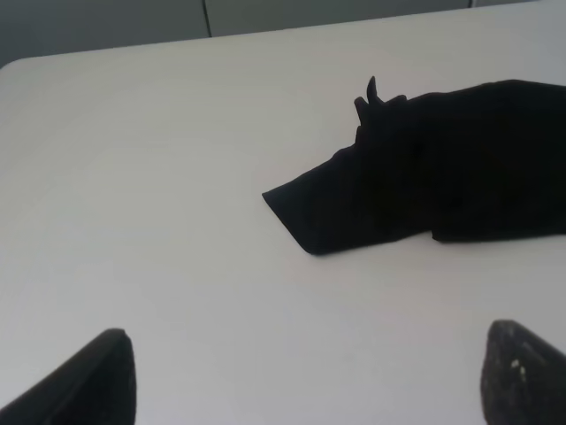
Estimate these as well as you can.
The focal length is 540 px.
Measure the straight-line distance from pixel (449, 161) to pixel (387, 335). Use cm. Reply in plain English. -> The segment joining pixel (449, 161) and pixel (387, 335) has a length of 17.3 cm.
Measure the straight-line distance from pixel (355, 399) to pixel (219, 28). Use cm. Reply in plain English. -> The segment joining pixel (355, 399) and pixel (219, 28) has a length of 49.6 cm.
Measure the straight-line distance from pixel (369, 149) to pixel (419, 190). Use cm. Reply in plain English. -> The segment joining pixel (369, 149) and pixel (419, 190) has a length of 6.3 cm.
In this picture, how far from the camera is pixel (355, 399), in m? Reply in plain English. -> Relative to the camera, pixel (355, 399) sits at a depth of 0.365 m.
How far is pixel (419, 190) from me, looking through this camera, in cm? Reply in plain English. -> From the lens, pixel (419, 190) is about 46.9 cm away.
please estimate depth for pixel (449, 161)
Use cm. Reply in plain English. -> The estimated depth of pixel (449, 161) from the camera is 47.8 cm.
